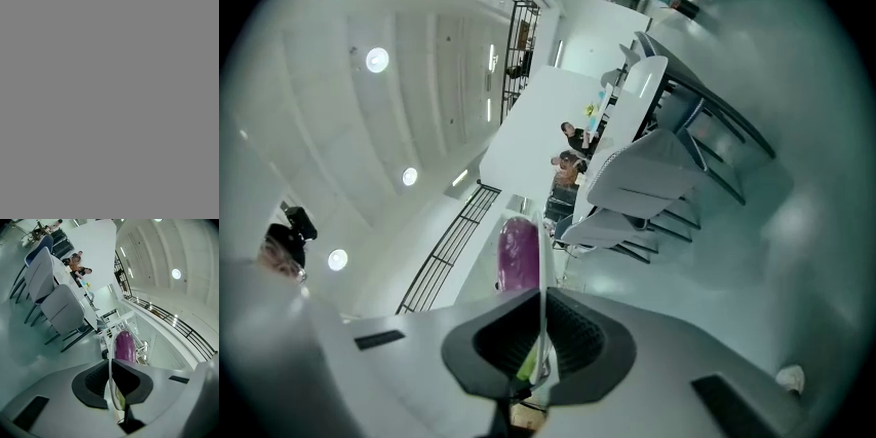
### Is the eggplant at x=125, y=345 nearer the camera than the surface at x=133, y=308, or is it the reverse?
eggplant at x=125, y=345

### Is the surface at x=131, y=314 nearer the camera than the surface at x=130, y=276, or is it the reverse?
surface at x=131, y=314

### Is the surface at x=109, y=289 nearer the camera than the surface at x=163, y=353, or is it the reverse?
surface at x=163, y=353

